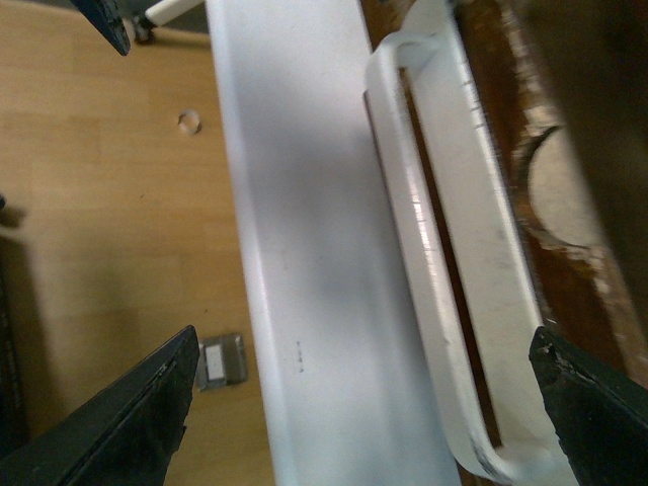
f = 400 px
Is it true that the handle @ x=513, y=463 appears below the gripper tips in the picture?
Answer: Yep.
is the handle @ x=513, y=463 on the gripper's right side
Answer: Yep.
